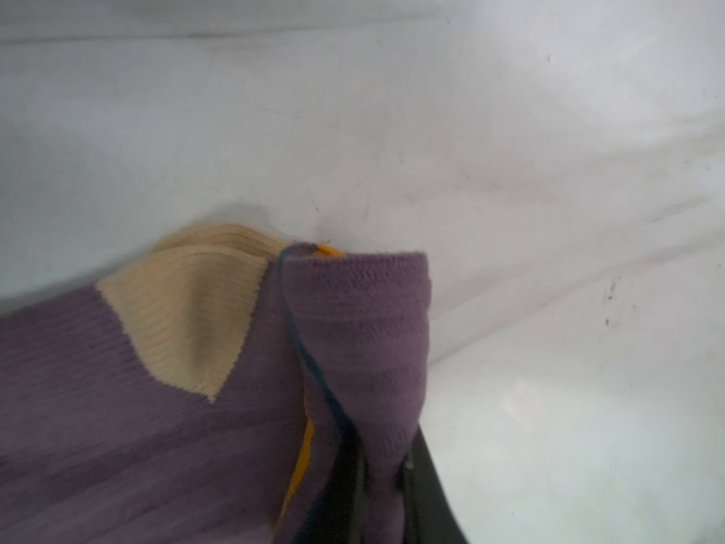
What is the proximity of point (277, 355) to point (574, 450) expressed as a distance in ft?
0.576

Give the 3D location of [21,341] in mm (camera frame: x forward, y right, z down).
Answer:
(82, -85, 16)

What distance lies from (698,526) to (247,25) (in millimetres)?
412

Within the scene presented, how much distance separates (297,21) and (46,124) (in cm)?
7.4

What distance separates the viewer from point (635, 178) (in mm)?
162

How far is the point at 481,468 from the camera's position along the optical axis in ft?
0.480

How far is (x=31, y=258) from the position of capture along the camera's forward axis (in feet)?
0.275

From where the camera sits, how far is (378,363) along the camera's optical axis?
0.241ft

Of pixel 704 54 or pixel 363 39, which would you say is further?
pixel 704 54

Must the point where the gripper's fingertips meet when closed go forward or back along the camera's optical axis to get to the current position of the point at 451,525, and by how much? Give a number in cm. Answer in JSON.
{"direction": "back", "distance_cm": 3.9}

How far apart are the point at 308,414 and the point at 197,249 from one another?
0.195 feet

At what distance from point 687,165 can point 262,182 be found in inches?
10.03

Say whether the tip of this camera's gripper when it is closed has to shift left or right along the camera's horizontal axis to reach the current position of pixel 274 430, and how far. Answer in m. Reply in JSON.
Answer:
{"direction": "left", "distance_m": 0.033}

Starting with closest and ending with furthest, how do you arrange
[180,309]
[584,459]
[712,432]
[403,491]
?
[403,491] → [180,309] → [584,459] → [712,432]

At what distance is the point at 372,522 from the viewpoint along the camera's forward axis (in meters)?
0.077

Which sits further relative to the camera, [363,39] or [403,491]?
[363,39]

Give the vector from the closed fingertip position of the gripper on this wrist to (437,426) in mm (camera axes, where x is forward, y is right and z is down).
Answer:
(38, 29, 17)

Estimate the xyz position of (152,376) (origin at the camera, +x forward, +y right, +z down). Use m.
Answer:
(0.092, -0.060, 0.028)

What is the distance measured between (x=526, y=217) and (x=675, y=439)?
0.206 m

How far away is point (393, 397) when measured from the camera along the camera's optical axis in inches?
2.93

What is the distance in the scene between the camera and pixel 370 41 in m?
0.105

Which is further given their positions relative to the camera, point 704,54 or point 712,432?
point 712,432

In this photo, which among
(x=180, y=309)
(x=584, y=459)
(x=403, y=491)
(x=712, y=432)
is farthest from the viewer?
(x=712, y=432)

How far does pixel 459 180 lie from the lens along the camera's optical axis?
4.87 inches

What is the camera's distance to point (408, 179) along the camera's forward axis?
11.6cm

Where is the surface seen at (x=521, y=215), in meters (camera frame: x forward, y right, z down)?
(0.137, 0.075, -0.025)

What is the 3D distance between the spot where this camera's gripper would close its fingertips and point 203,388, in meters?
0.054
